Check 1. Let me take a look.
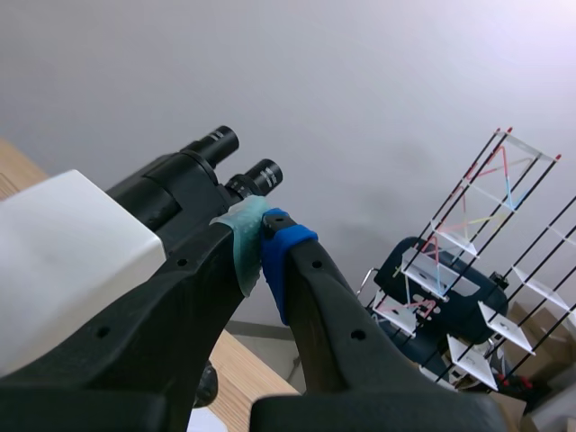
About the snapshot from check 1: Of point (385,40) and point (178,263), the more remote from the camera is point (385,40).
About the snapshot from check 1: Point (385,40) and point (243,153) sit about 2.0 feet from each other.
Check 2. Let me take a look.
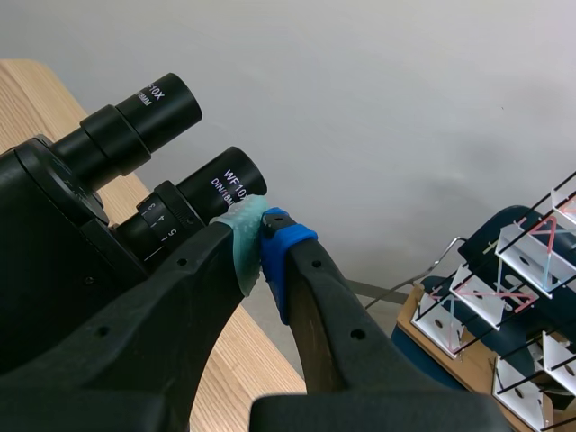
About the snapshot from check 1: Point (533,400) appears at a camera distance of 6.2 feet.
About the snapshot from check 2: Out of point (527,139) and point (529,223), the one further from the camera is point (527,139).
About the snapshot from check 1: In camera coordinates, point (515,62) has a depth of 4.1 feet.
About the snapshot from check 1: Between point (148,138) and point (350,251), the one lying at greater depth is point (350,251).
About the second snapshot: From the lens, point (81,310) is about 0.4 feet away.
